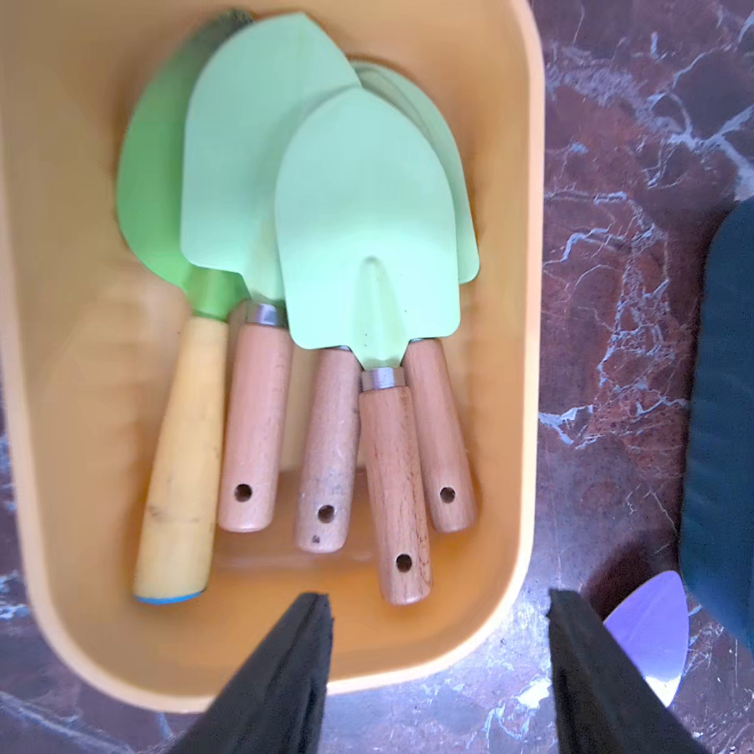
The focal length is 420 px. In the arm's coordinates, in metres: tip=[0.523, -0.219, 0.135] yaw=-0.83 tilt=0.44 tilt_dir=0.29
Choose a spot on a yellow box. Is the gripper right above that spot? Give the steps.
Yellow box: at (65, 58)
Going straight down, the gripper lands at: (398, 493)
Error right in the image ≈ -0.108 m
Error up in the image ≈ 0.143 m
Image right, in the arm's axes = (cos(yaw), sin(yaw)) = (cos(-0.83), sin(-0.83)) = (0.675, -0.738)
Image up, in the arm's axes = (-sin(yaw), cos(yaw)) = (0.738, 0.675)
Move = error right × image right + error up × image up = -0.108 × (0.675, -0.738) + 0.143 × (0.738, 0.675) = (0.033, 0.176) m
Target = tip + move = (0.523, -0.219) + (0.033, 0.176) = (0.556, -0.043) m
Length of the move = √(0.033² + 0.176²) = 0.179 m
Lined up (within 0.02 m)? 0.179 ≥ 0.02, so no
